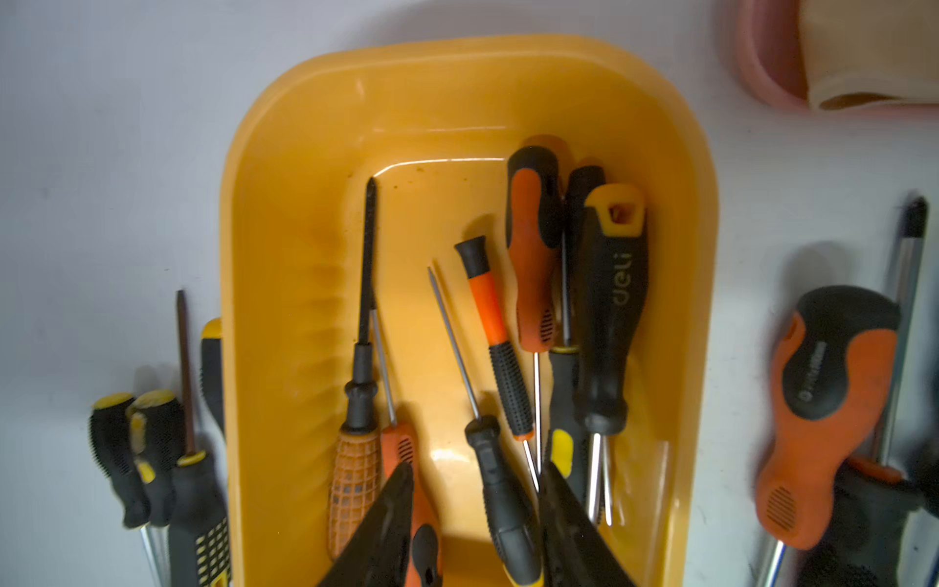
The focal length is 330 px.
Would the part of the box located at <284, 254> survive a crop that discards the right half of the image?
Yes
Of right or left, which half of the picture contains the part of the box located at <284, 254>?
Left
